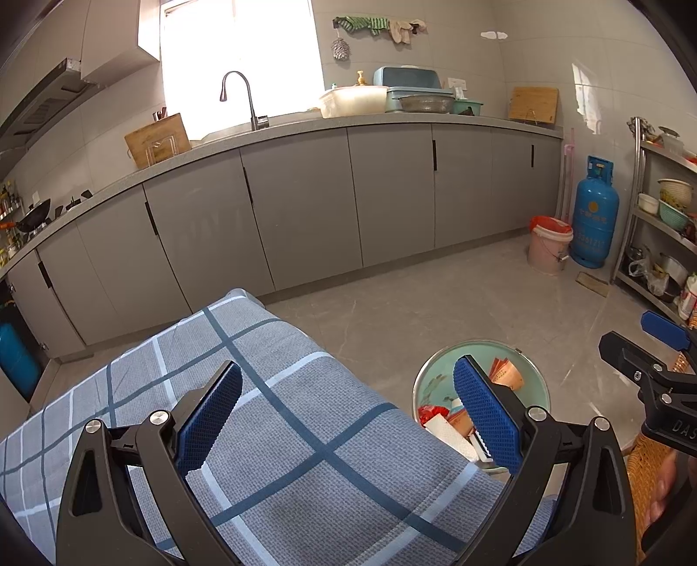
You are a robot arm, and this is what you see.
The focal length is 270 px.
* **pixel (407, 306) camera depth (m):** 1.146
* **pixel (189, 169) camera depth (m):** 0.835
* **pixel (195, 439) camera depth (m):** 0.065
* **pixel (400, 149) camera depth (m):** 1.044
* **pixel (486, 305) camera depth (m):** 1.069
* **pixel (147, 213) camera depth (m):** 0.847
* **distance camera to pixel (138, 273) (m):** 0.946
